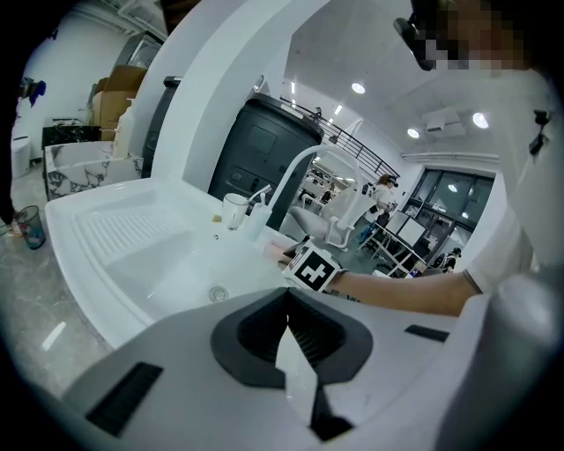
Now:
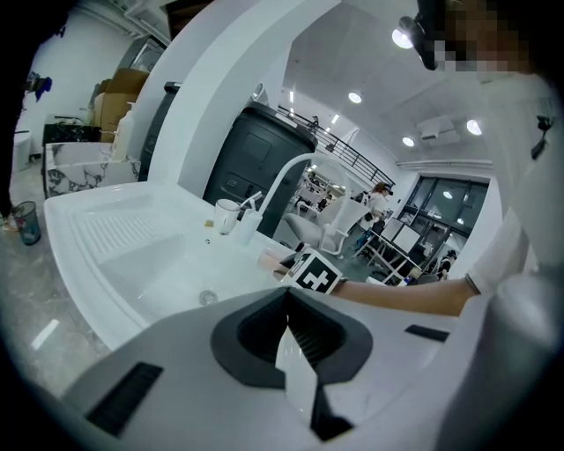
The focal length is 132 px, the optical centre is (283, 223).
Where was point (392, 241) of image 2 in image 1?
[397, 234]
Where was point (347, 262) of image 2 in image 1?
[351, 255]
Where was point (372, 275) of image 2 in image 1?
[377, 268]
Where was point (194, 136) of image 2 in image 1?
[198, 130]
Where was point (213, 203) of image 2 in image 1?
[221, 198]
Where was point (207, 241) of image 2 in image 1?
[215, 237]
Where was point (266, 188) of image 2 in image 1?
[273, 182]
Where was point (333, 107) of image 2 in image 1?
[336, 97]
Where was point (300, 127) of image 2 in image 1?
[306, 118]
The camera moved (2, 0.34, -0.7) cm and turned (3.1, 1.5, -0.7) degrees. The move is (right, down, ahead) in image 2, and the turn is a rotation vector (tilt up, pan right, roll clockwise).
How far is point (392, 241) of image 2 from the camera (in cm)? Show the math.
Match in image 1: (397, 234)
Lens distortion: too large to triangulate
Depth by eye ≈ 199.8 cm
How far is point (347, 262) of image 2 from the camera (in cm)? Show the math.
Match in image 1: (351, 255)
Lens distortion: small
Without the rotation = (351, 255) rotated by (-3.1, -1.5, 0.7) degrees = (347, 263)
Disparity in y = 263 − 262 = 1 px, too small to triangulate
Depth by eye ≈ 234.3 cm
